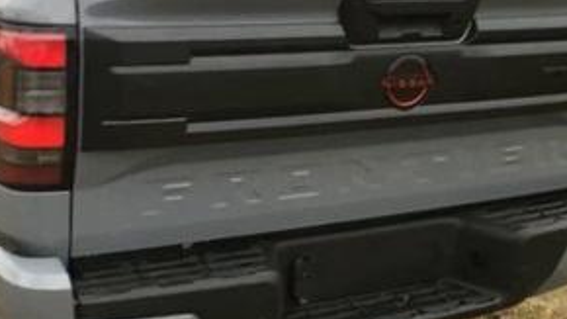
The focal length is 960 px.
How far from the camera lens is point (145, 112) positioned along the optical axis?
218 centimetres

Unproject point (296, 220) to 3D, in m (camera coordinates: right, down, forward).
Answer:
(0.03, 0.16, 2.53)

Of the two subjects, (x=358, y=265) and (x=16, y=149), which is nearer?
(x=16, y=149)

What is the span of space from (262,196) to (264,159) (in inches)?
3.9

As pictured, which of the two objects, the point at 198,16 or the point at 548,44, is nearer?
the point at 198,16

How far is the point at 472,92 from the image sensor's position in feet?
8.64

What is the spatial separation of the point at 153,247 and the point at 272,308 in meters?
0.33

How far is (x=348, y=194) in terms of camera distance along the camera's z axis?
259cm

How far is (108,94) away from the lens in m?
2.14

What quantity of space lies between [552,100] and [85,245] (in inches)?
55.8

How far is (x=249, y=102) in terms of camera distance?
229 centimetres

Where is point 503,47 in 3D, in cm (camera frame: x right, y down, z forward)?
(60, -31, 266)

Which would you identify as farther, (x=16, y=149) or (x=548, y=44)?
(x=548, y=44)

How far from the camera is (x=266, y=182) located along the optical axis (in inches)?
96.3

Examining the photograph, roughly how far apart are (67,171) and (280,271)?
24.2 inches

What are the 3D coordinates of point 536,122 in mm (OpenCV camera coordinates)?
(744, -111, 2873)

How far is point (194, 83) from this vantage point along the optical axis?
87.0 inches

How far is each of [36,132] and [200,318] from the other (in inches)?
23.0

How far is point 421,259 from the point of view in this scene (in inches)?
108

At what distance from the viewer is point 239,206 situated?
2.42m

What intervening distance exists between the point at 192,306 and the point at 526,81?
1150mm
